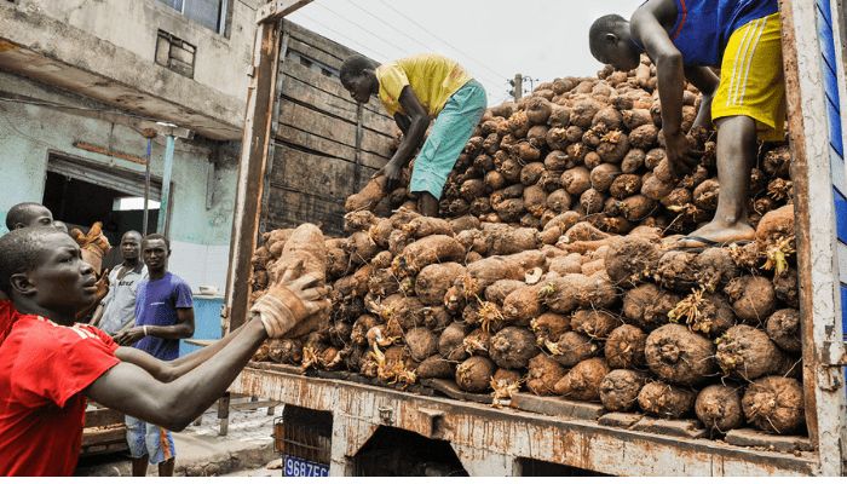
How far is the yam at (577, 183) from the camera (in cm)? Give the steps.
Edges: (560, 181), (590, 181)
True size ≈ 21.1 cm
Size in pixels = 590 - 560 = 30 px
Focal length ≈ 590 px
Depth = focal length × true size / size in pixels = 590 × 21.1 / 30 = 415.0 cm
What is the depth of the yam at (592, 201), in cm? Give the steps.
Edges: (591, 188), (591, 214)
True size ≈ 17.3 cm
Size in pixels = 214 - 188 = 26 px
Depth = focal length × true size / size in pixels = 590 × 17.3 / 26 = 392.6 cm
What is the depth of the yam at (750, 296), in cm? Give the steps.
Edges: (725, 293), (775, 293)
True size ≈ 17.2 cm
Size in pixels = 775 - 725 = 50 px
Depth = focal length × true size / size in pixels = 590 × 17.2 / 50 = 203.0 cm
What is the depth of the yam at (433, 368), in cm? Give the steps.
Edges: (416, 368), (454, 367)
True size ≈ 18.2 cm
Size in pixels = √((454 - 416)² + (368 - 367)²) = 38 px
Depth = focal length × true size / size in pixels = 590 × 18.2 / 38 = 282.6 cm
